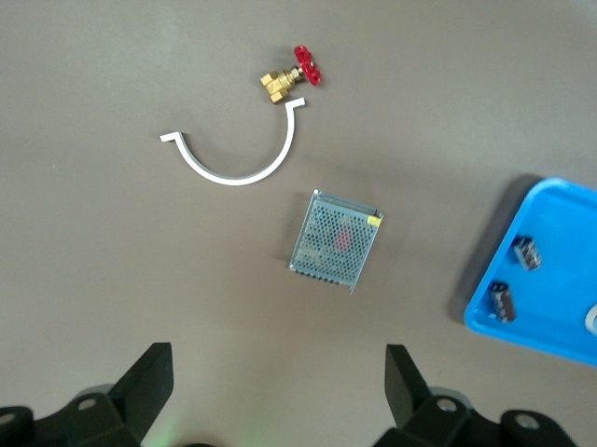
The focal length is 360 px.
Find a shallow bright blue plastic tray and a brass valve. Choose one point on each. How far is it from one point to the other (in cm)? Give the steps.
Shallow bright blue plastic tray: pixel (554, 295), depth ≈ 59.6 cm
Brass valve: pixel (276, 83), depth ≈ 46.2 cm
Difference across the image ≈ 54.3 cm
Depth difference = 59.6 − 46.2 = 13.4 cm
Distance = √(difference across the image² + depth difference²) = √(54.3² + 13.4²) = 55.9 cm
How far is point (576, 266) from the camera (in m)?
0.58
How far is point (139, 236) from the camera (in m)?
0.55
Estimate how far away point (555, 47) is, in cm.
47.9
